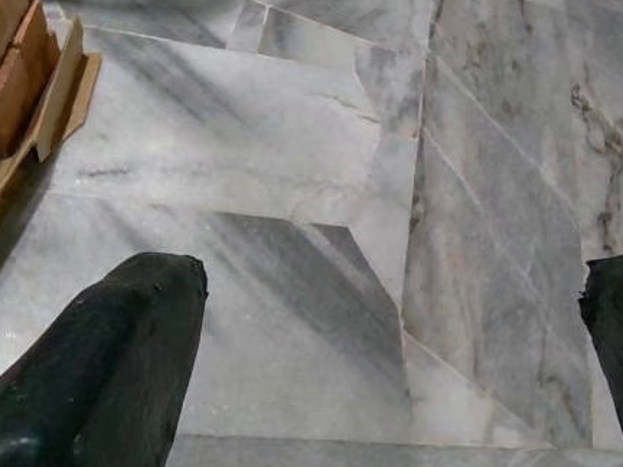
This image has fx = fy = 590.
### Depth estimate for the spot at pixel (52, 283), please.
Seen from the camera, the spot at pixel (52, 283) lies at a depth of 758 mm.

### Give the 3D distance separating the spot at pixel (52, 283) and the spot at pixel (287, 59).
A string stretched from the spot at pixel (52, 283) to the spot at pixel (287, 59) would measure 518 mm.

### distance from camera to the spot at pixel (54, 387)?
The spot at pixel (54, 387) is at a depth of 60 mm.

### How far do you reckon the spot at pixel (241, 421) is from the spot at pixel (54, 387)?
In the real scene, the spot at pixel (241, 421) and the spot at pixel (54, 387) are separated by 708 mm, point to point.

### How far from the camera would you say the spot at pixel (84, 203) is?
The spot at pixel (84, 203) is at a depth of 813 mm.

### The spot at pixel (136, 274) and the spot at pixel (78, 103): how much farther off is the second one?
In this image, the spot at pixel (78, 103) is behind the spot at pixel (136, 274) by roughly 785 mm.

